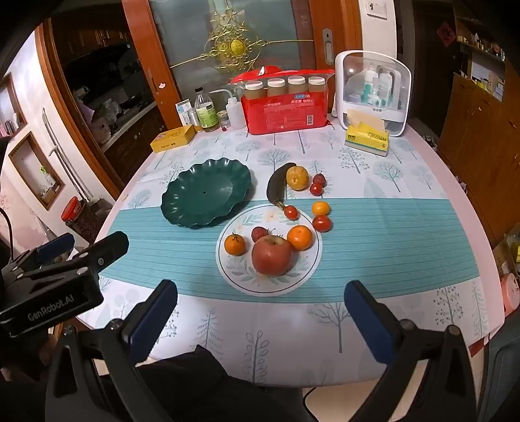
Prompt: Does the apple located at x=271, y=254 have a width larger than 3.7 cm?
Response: yes

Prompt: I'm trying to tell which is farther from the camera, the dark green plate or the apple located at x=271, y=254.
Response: dark green plate

